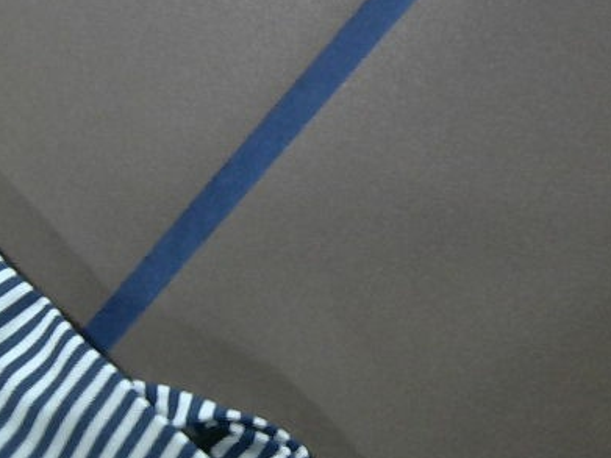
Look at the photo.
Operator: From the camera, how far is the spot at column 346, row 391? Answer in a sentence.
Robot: From where the picture was taken, the spot at column 346, row 391 is about 17.0 centimetres away.
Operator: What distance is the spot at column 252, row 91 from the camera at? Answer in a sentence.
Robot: The depth of the spot at column 252, row 91 is 18.9 centimetres.
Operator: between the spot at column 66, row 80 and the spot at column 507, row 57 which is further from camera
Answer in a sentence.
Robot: Of the spot at column 66, row 80 and the spot at column 507, row 57, the more distant from the viewpoint is the spot at column 66, row 80.
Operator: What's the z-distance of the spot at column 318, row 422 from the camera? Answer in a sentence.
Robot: Measured from the camera, the spot at column 318, row 422 is 17.2 centimetres away.
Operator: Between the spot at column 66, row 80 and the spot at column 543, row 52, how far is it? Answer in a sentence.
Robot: Between the spot at column 543, row 52 and the spot at column 66, row 80, the distance is 13.1 centimetres.
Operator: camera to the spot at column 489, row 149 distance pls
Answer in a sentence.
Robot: Seen from the camera, the spot at column 489, row 149 lies at a depth of 16.6 centimetres.
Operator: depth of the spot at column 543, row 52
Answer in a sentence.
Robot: The camera's distance to the spot at column 543, row 52 comes out to 16.5 centimetres.
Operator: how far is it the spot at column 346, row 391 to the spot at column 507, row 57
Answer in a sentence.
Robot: The vector from the spot at column 346, row 391 to the spot at column 507, row 57 has a length of 8.8 centimetres.
